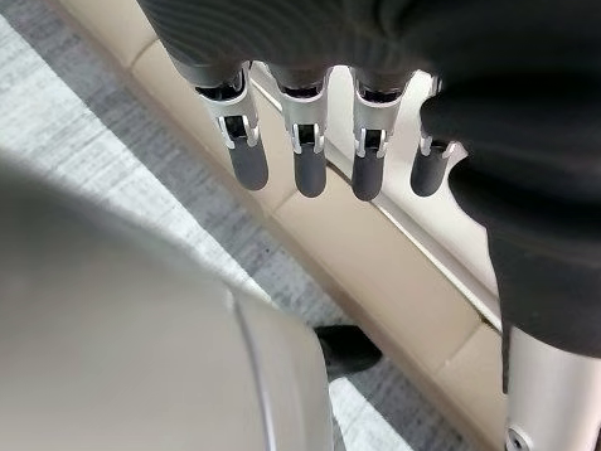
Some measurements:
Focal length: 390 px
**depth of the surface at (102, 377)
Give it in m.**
0.091m

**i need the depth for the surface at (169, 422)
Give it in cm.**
9.5cm

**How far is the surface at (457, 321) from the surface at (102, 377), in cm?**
34.9cm

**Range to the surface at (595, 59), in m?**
0.042m

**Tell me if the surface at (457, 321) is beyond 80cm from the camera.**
no

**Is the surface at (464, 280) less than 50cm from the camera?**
yes

